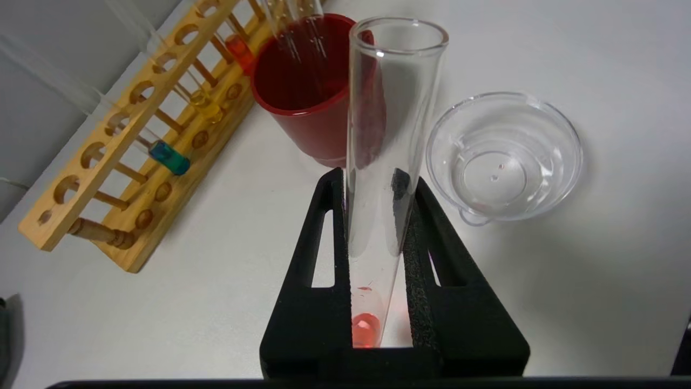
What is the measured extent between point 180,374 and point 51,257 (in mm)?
206

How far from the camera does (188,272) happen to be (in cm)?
29.7

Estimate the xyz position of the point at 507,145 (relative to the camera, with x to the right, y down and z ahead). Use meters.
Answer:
(0.121, -0.034, 0.254)

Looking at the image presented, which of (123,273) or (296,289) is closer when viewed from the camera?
(296,289)

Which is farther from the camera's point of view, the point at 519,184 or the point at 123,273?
the point at 123,273

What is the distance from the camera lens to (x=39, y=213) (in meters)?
0.247

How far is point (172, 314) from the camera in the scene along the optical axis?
28.6 centimetres

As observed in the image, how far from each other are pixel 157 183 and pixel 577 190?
345 millimetres

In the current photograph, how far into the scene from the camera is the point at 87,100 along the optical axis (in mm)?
419

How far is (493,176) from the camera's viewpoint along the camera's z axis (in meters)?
0.249

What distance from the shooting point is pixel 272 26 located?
0.238 metres

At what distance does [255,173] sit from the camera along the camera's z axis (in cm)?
31.5

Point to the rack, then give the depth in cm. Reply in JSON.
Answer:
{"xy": [108, 157], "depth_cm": 25.0}

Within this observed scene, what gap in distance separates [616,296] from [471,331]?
7.69 inches

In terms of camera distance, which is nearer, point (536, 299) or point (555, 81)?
point (536, 299)

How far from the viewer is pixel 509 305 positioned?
218 millimetres

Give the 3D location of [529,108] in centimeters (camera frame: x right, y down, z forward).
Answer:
(14.0, -6.2, 25.9)

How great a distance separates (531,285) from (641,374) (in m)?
0.066
